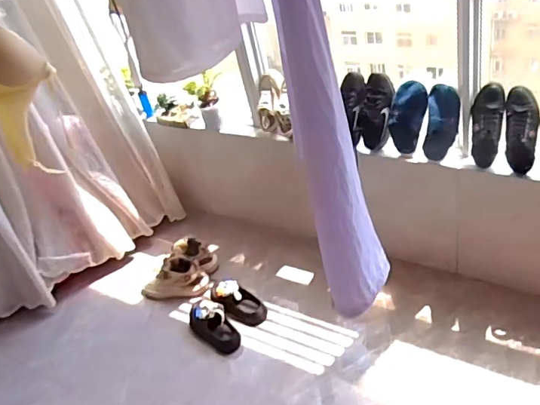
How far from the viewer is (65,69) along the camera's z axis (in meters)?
1.896

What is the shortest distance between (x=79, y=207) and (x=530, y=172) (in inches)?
66.42

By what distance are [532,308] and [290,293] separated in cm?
95.5

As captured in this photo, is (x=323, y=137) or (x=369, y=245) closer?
(x=323, y=137)

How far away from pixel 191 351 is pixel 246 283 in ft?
1.135

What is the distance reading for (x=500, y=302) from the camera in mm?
1608

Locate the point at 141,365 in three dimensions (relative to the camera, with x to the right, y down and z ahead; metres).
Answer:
(-0.443, 0.567, 1.875)

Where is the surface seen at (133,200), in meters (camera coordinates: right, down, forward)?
(-0.588, -0.028, 2.200)

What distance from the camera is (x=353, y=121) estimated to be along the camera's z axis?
1567mm

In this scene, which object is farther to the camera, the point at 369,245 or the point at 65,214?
the point at 65,214

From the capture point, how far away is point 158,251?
2283mm

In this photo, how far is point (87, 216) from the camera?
6.650 feet

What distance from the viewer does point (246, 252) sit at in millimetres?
2088

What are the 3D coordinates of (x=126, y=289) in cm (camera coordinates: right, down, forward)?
(-56.4, 33.2, 207.2)

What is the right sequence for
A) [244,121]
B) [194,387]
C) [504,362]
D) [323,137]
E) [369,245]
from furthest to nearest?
[244,121] → [194,387] → [504,362] → [369,245] → [323,137]

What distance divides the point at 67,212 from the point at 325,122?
1753 mm

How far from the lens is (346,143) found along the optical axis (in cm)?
64.9

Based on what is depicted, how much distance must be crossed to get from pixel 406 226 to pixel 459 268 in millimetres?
252

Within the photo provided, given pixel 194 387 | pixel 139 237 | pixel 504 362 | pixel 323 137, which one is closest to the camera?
pixel 323 137

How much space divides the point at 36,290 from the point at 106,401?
21.82 inches

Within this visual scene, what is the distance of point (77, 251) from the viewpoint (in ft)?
6.758

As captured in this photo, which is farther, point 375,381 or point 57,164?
point 57,164

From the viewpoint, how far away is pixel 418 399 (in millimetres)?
1553
